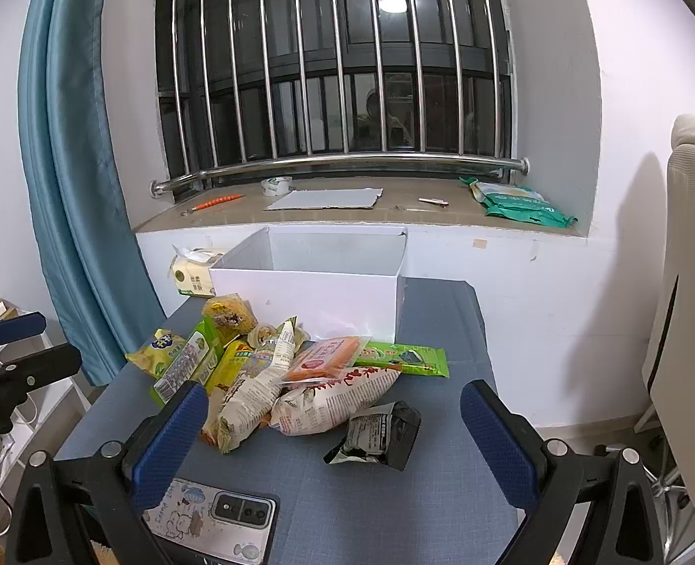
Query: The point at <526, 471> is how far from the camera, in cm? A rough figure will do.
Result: Roughly 6 cm.
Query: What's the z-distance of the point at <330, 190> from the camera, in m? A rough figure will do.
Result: I'd say 0.89 m.
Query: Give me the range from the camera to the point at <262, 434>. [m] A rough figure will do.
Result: It's about 0.31 m away.
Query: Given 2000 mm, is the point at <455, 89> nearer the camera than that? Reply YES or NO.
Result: YES
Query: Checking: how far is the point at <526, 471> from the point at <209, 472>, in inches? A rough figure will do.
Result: About 13 in apart.
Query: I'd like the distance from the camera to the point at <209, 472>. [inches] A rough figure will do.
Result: About 10 in from the camera.
